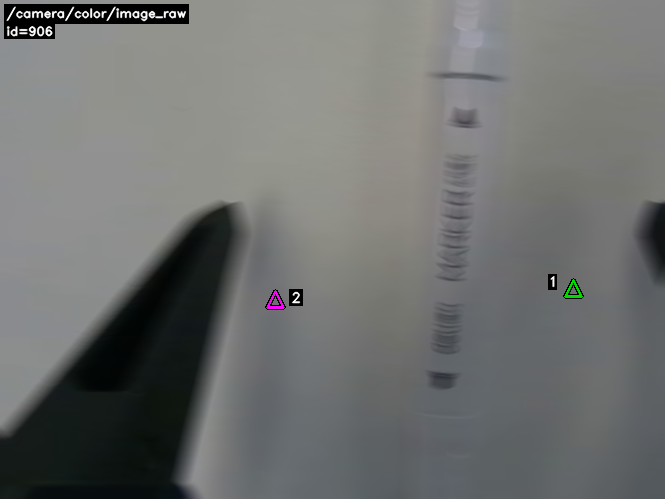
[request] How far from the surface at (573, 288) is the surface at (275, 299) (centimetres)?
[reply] approx. 8.0 centimeters
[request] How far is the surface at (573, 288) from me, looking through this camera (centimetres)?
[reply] approx. 13.3 centimeters
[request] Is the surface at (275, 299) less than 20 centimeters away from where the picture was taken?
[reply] yes
